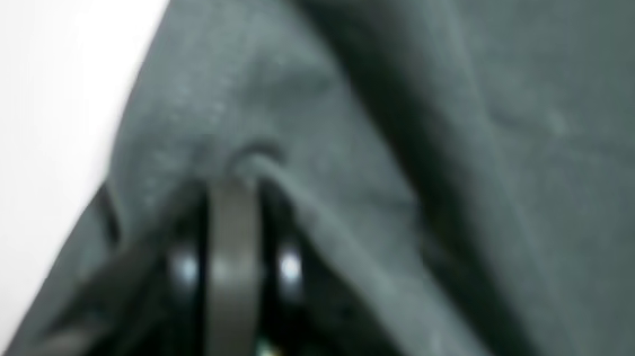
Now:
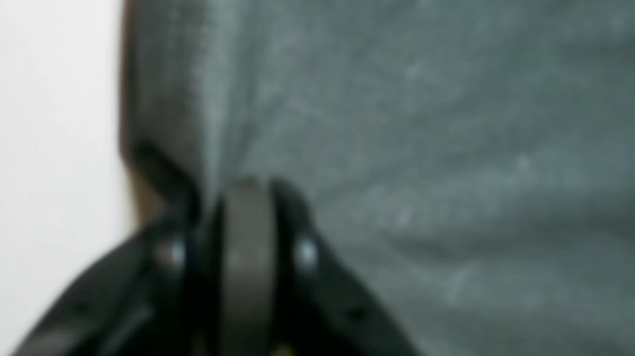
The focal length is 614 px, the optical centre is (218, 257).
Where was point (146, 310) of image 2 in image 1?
on the gripper
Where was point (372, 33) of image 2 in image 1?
out of view
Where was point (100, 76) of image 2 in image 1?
out of view
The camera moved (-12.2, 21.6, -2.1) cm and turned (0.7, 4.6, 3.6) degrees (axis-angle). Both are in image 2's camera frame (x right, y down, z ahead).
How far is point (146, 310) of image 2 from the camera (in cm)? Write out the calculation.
Match in image 1: it moves with the camera, so can't triangulate
Depth by eye ≈ 8.9 cm
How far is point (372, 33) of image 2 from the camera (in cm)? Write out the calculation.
Match in image 1: out of view, so can't triangulate
Depth by eye ≈ 12.6 cm
